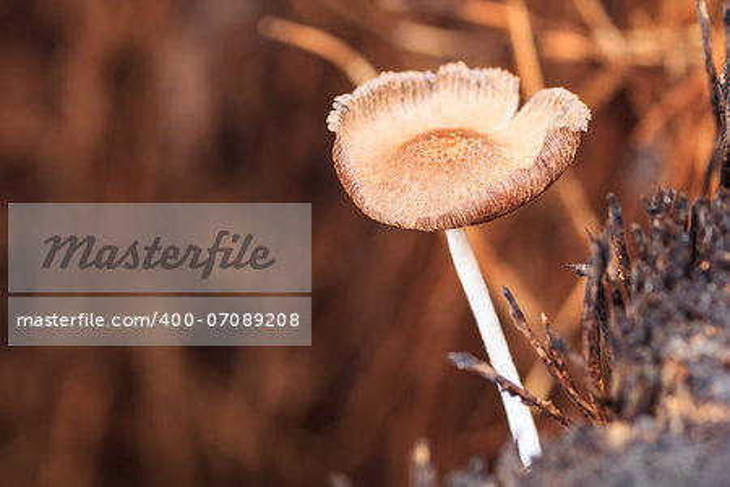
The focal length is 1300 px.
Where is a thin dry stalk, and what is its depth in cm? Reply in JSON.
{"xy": [549, 357], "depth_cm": 15.0}
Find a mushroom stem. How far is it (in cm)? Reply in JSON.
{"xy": [493, 343], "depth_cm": 16.4}
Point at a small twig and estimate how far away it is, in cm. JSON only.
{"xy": [594, 315], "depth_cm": 14.3}
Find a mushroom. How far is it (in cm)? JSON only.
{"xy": [455, 169], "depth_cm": 16.8}
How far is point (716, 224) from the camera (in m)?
0.139
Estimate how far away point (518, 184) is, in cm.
15.6
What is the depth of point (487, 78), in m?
0.183
